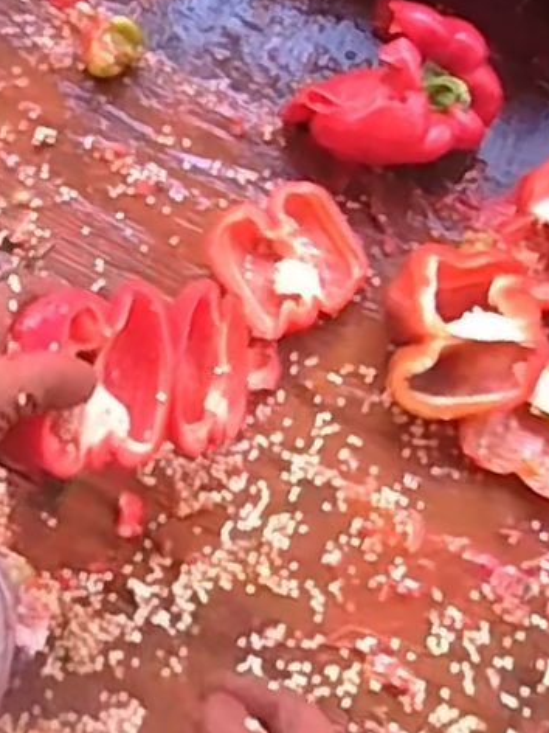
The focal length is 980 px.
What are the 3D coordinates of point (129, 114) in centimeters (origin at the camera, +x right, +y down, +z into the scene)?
(-9.2, -15.9, 60.6)

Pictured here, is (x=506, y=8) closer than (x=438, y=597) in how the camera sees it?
No

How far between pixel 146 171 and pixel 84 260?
0.067 metres

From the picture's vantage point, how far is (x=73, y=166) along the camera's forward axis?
60.0 centimetres

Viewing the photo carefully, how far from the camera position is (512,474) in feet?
1.907

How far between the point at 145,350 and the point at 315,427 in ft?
0.435

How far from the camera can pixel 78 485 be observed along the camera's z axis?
0.565 meters

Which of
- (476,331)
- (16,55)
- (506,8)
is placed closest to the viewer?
(476,331)

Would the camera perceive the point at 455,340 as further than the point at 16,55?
No

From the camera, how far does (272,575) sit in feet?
1.852

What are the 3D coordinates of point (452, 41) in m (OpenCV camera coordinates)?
(0.103, -0.189, 0.556)

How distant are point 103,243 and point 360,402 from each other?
182mm

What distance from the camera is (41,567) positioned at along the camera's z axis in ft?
1.835

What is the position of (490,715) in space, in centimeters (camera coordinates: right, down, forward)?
(11.6, 18.4, 55.7)

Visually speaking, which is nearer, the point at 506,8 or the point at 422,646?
the point at 422,646

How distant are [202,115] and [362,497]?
25.3 centimetres

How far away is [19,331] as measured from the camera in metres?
0.446

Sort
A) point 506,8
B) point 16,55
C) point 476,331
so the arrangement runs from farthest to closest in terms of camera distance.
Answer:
point 506,8
point 16,55
point 476,331

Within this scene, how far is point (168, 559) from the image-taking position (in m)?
0.565

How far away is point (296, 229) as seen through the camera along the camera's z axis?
1.901ft

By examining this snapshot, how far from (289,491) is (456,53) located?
271 millimetres

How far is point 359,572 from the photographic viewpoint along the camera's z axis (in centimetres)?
56.7

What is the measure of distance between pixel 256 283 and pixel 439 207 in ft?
0.426
